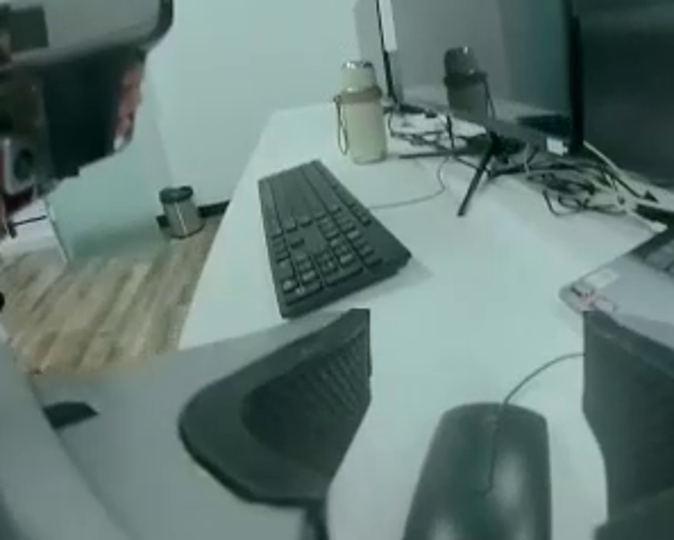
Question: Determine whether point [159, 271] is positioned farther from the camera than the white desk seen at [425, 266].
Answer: yep

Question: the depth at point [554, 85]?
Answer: about 22.9 cm

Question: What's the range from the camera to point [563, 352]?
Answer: about 21.6 cm

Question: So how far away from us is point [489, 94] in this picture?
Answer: about 35.4 cm

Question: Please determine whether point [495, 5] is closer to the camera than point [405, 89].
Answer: yep

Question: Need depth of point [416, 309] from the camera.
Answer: about 30.6 cm

